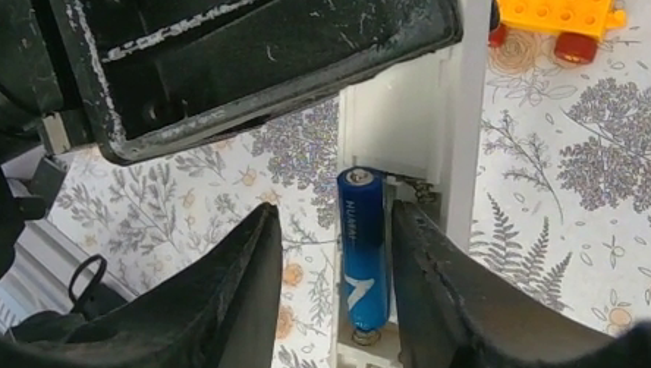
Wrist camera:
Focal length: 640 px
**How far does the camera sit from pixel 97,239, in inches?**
Approximately 25.1 inches.

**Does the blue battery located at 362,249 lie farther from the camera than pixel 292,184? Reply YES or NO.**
NO.

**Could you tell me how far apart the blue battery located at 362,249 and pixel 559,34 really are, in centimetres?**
Roughly 34.6 centimetres.

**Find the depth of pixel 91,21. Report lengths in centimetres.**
Roughly 14.6 centimetres from the viewpoint.

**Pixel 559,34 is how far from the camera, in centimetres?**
Pixel 559,34 sits about 43.5 centimetres away.

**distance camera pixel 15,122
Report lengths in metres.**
Approximately 0.202 metres.

